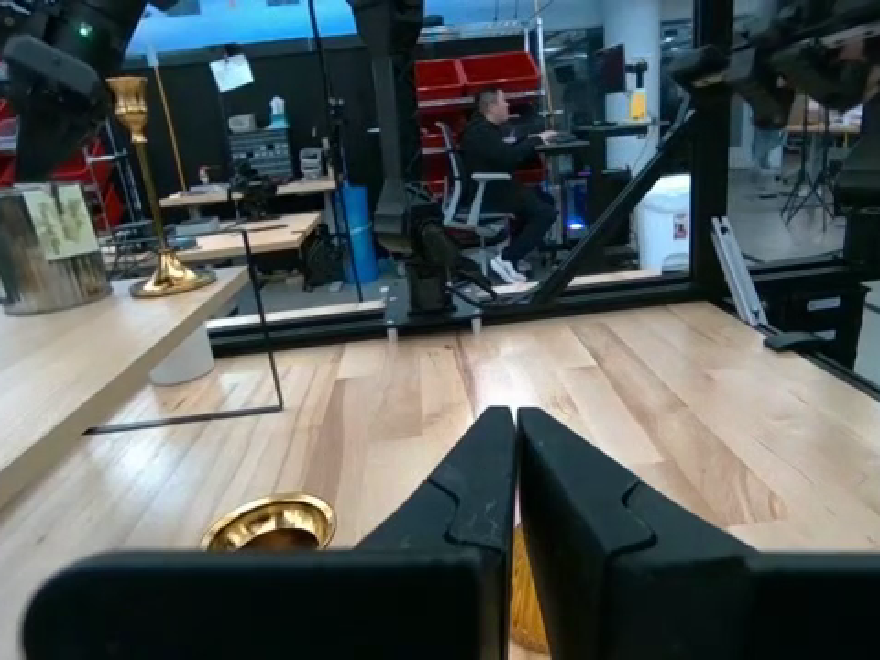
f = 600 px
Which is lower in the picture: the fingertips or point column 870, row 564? point column 870, row 564
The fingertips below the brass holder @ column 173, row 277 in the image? yes
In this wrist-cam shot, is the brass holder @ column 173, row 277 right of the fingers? no
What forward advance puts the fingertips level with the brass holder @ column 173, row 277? about 36.7 centimetres
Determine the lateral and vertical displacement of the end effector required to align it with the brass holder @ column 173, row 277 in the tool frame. left by 24.4 centimetres, down by 6.3 centimetres
